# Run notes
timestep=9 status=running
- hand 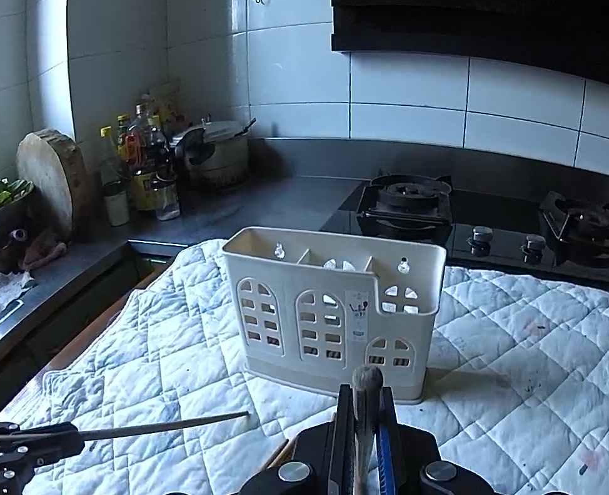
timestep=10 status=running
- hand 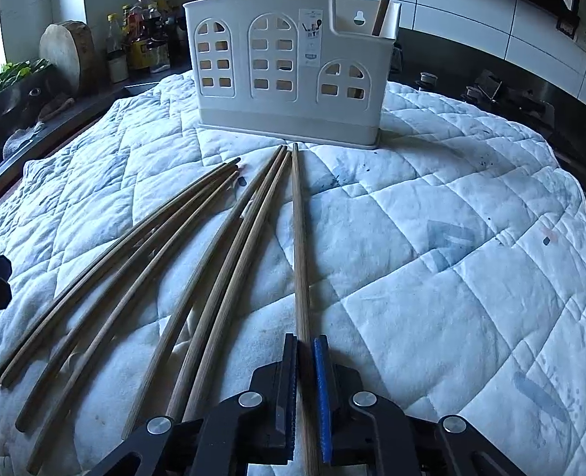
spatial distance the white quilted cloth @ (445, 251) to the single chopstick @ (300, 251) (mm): 92
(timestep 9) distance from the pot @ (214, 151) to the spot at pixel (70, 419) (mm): 821
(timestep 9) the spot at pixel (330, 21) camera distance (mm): 971
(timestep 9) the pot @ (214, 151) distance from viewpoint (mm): 1032
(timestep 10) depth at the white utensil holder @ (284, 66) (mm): 221
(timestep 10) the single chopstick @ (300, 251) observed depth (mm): 161
